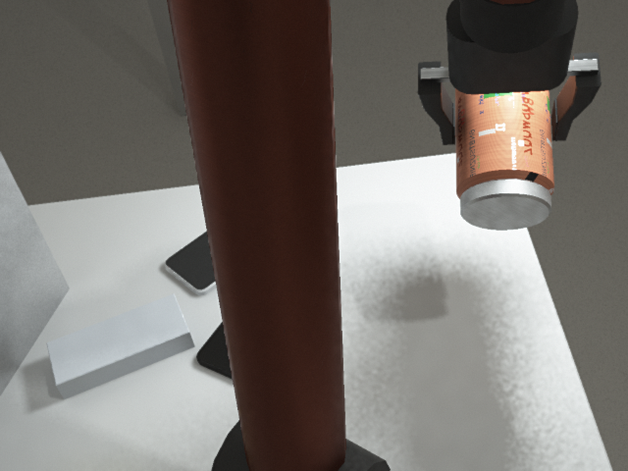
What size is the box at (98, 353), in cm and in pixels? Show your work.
Physical span ≈ 13.0 cm
Endpoints: (52, 372), (184, 319)
Apparent span = √((184 - 52)² + (372 - 319)²) = 142 px
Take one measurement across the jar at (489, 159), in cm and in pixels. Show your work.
Physical span ≈ 7.3 cm
Endpoints: (455, 159), (551, 159)
Apparent span = 551 - 455 = 96 px
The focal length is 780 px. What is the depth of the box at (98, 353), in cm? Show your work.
Distance = focal length · physical span / apparent span = 780 · 13.0 / 142 = 71.4 cm
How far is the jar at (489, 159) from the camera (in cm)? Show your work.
Distance = focal length · physical span / apparent span = 780 · 7.3 / 96 = 59.3 cm
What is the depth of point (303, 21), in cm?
29.7
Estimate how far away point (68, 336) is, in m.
0.762
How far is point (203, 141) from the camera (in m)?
0.334
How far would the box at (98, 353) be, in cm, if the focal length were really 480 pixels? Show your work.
Distance = focal length · physical span / apparent span = 480 · 13.0 / 142 = 43.9 cm
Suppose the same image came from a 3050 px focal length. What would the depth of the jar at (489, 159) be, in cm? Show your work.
Distance = focal length · physical span / apparent span = 3050 · 7.3 / 96 = 231.9 cm
